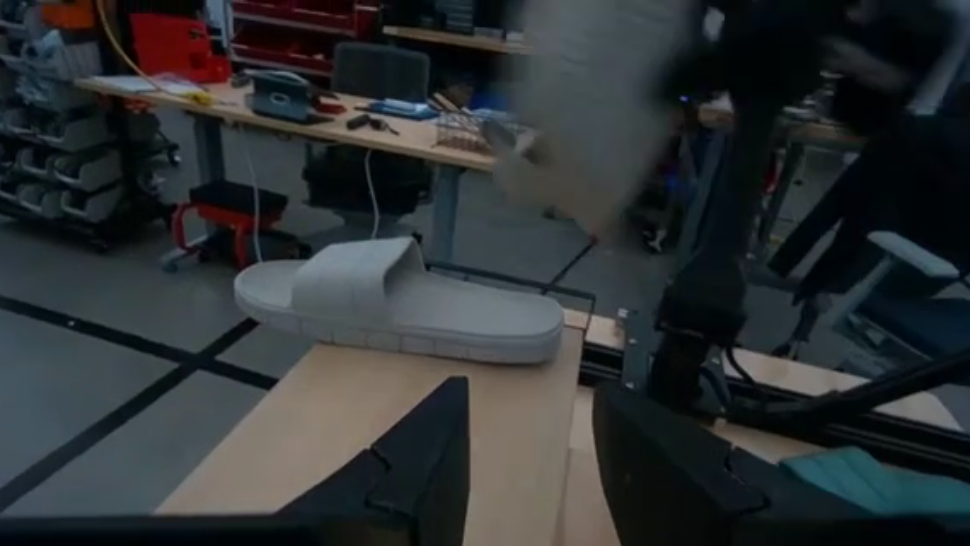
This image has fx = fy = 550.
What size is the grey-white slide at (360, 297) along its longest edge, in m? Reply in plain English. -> From one end to the other, the grey-white slide at (360, 297) is roughly 0.258 metres.
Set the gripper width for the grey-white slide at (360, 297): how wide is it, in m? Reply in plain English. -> The physical width of the grey-white slide at (360, 297) comes out to 0.091 metres.
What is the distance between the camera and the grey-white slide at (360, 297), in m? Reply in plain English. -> Looking through the camera, the grey-white slide at (360, 297) is about 0.400 metres away.
